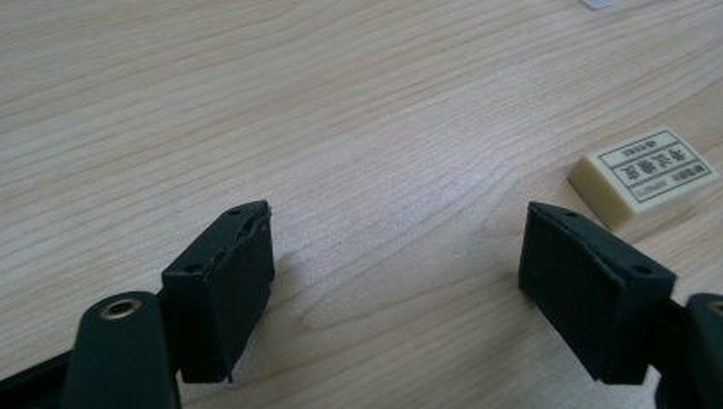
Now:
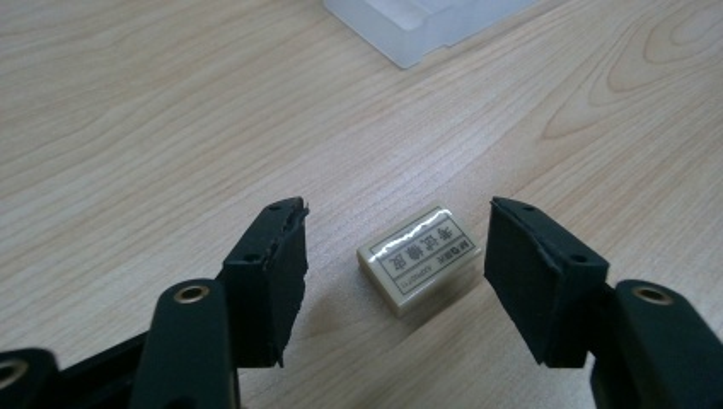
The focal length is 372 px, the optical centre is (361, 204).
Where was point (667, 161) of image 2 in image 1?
out of view
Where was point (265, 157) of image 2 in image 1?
[459, 68]
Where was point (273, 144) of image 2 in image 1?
[466, 57]
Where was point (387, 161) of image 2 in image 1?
[586, 90]
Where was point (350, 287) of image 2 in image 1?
[559, 196]
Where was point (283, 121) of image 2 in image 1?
[474, 40]
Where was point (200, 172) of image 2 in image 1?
[395, 72]
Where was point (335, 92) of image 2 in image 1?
[524, 21]
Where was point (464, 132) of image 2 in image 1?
[665, 75]
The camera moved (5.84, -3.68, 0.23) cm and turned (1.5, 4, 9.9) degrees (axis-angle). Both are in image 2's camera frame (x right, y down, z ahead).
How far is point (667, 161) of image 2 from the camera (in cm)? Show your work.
Match in image 1: out of view, so can't triangulate
Depth by eye ≈ 14.5 cm
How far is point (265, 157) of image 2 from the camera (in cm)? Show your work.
Match in image 1: (459, 68)
Lens distortion: small
Without the rotation = (459, 68) rotated by (-1.5, -4, -9.9) degrees = (408, 68)
Disparity in x = 408 - 265 = 143 px
Pixels from centre = 408 - 361 = 47 px
Depth = (focal length * move right - pixels from centre * move ahead) / disparity = (372 * 5.84 - 47 * 0.23) / 143 = (2172.48 - 10.81) / 143 = 2161.67 / 143 = 15.1 cm
